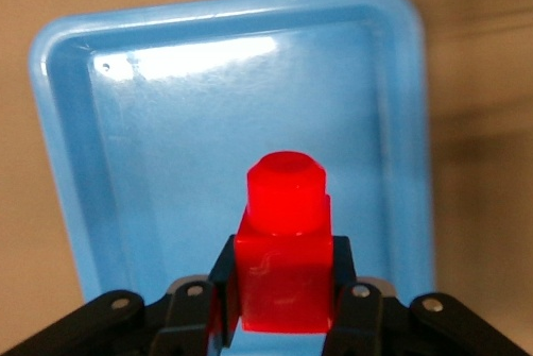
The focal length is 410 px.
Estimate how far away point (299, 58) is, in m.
0.296
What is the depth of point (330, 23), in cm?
29.0
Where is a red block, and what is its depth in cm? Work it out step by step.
Pixel: (282, 241)
Endpoints: (284, 152), (284, 332)
Size in pixels = 332 - 152 = 180 px
Real size ≈ 6.0 cm
Distance from the camera = focal length * real size / size in pixels = 410 * 6.0 / 180 = 13.7 cm
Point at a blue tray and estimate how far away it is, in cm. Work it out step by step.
Pixel: (162, 101)
Endpoints: (51, 161), (426, 140)
Size in pixels = sqrt((426 - 51)^2 + (161 - 140)^2) = 376 px
Real size ≈ 26.4 cm
Distance from the camera = focal length * real size / size in pixels = 410 * 26.4 / 376 = 28.8 cm
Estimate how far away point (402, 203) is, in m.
0.300
